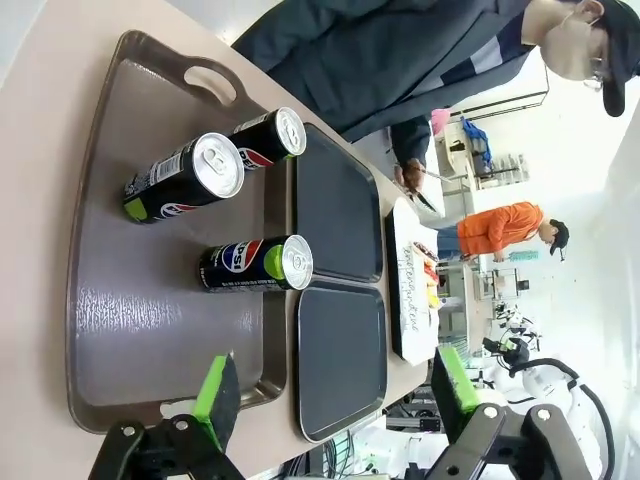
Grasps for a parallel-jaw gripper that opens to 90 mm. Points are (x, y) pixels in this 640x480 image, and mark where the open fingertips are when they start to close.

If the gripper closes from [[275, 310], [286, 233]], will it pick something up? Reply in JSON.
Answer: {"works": true}

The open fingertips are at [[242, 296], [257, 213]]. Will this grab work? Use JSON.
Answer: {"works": false, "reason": "slips"}

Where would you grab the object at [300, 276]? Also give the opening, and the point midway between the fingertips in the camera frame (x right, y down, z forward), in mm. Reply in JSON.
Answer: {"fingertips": [[268, 228], [277, 301]], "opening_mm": 70, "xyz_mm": [-46, 20, 346]}

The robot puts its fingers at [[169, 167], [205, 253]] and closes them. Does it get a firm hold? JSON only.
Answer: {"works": false, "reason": "finger_hits_object"}

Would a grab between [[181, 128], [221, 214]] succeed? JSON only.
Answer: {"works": true}

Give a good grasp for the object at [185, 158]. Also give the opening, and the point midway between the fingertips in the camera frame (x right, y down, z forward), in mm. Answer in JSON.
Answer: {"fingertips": [[179, 133], [211, 215]], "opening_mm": 73, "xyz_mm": [-102, -57, 279]}

